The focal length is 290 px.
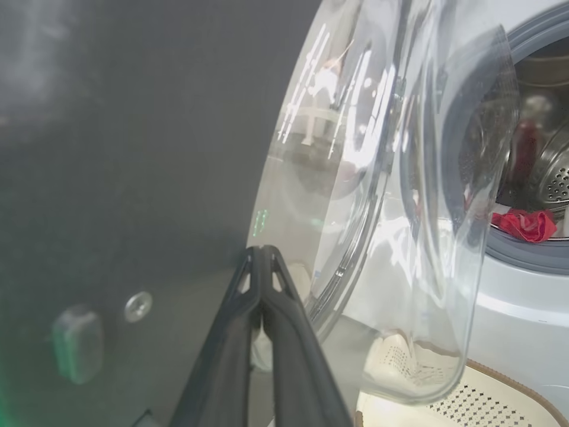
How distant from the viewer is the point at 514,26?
35.0 cm

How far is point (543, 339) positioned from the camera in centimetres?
45.9

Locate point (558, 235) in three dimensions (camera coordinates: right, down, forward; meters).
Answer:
(0.429, 0.034, 0.467)

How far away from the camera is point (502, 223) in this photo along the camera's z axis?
0.505m

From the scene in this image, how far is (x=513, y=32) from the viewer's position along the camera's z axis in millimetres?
353

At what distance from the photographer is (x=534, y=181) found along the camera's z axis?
0.700 metres

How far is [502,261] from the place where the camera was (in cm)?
46.3

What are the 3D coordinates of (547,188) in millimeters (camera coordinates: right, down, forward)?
(604, -56, 689)

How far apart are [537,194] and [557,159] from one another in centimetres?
8.6

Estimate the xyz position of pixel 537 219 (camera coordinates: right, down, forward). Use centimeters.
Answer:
(39.8, 1.0, 47.3)

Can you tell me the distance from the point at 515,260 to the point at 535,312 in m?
0.093

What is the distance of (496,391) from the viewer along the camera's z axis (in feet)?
1.569

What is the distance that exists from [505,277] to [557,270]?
0.065 metres

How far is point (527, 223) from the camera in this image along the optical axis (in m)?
0.484

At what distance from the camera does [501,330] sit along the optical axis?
48.6 centimetres
